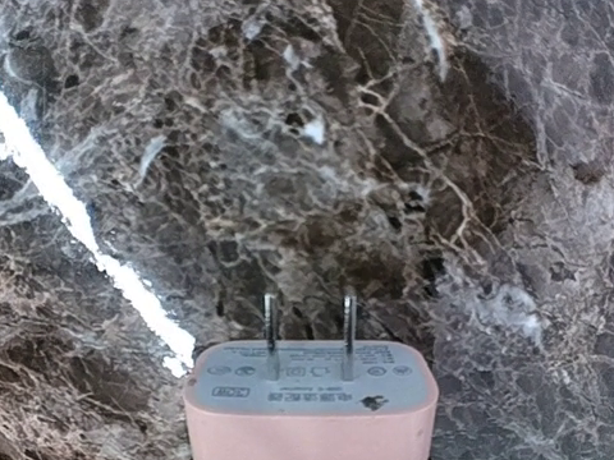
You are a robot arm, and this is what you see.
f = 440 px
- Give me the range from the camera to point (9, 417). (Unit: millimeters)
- around 92 mm
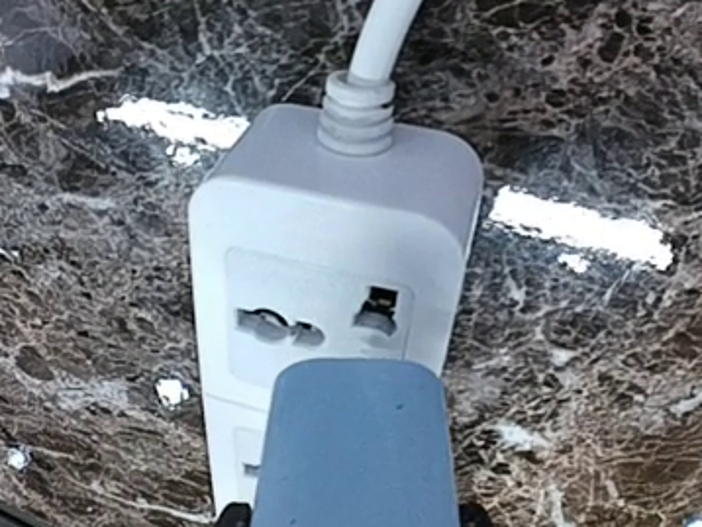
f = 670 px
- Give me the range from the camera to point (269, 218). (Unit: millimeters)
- around 110 mm
